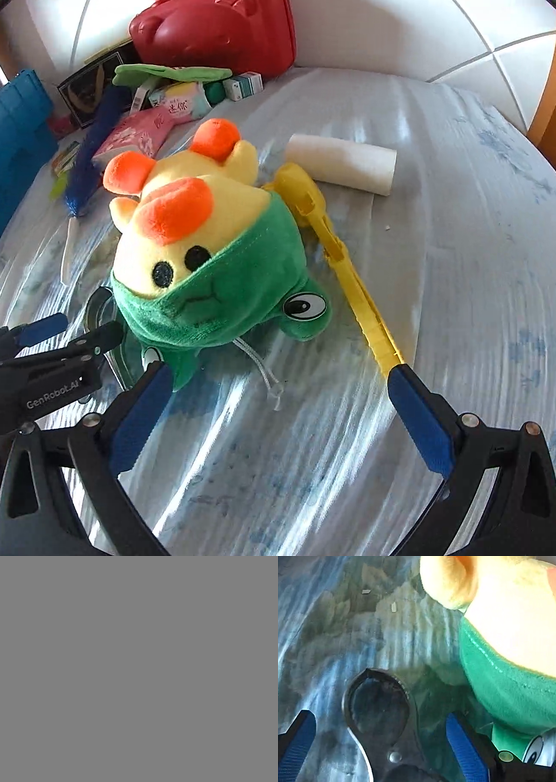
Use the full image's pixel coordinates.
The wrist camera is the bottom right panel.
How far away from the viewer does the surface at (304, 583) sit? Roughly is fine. around 17cm
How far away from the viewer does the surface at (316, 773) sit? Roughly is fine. around 12cm
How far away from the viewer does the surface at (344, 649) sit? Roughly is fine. around 15cm
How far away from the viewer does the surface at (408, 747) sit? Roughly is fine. around 14cm
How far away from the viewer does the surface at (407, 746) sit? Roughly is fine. around 14cm
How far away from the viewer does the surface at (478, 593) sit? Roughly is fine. around 11cm
